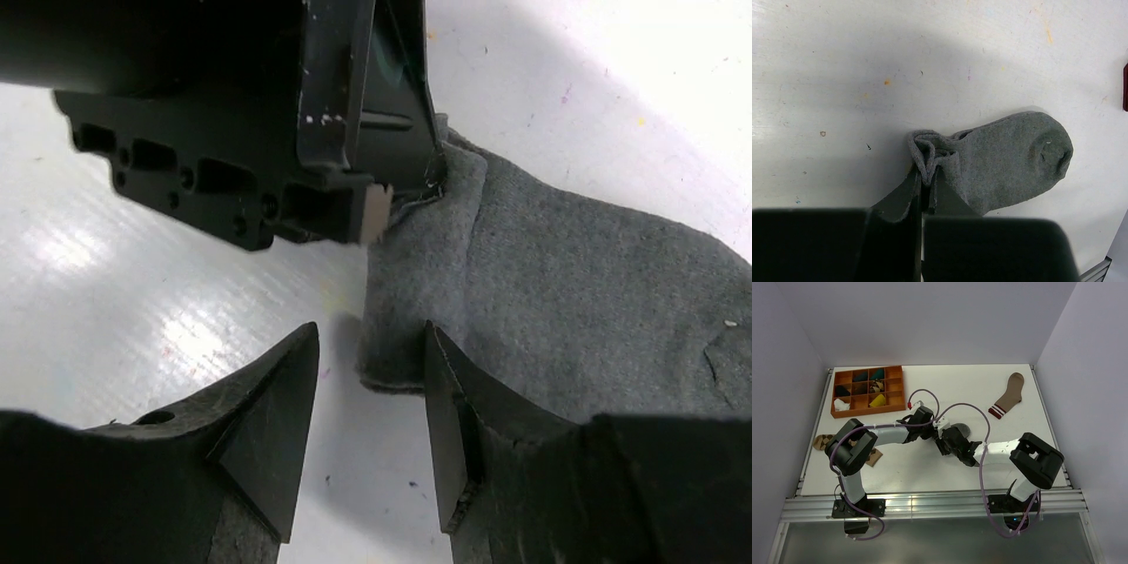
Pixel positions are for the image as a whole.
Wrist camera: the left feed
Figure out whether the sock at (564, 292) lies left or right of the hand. right
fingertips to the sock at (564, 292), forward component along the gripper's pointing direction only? ~2.6cm
